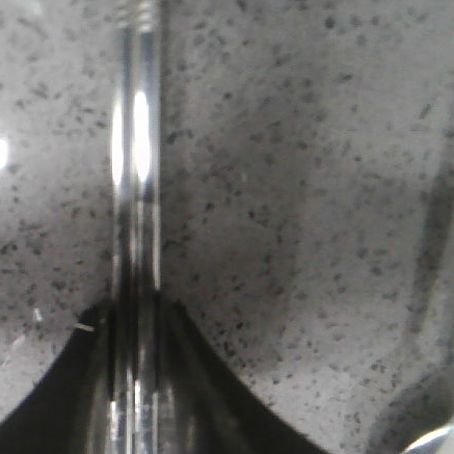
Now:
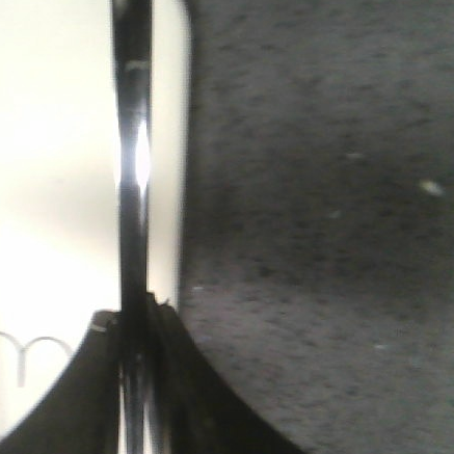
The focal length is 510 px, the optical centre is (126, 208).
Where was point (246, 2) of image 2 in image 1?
out of view
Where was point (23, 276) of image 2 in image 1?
out of view
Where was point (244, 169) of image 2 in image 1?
out of view
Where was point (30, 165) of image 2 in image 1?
out of view
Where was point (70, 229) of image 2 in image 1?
out of view
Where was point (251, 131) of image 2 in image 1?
out of view
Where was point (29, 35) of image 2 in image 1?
out of view
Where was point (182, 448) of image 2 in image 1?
on the gripper
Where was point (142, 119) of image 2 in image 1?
moved
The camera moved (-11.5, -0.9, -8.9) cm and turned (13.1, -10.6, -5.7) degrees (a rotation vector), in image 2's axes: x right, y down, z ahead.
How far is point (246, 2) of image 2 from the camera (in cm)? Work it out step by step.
Match in image 1: out of view, so can't triangulate
Depth by eye ~ 19.5 cm
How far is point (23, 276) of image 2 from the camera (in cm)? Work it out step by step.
Match in image 1: out of view, so can't triangulate
Depth by eye ~ 21.2 cm
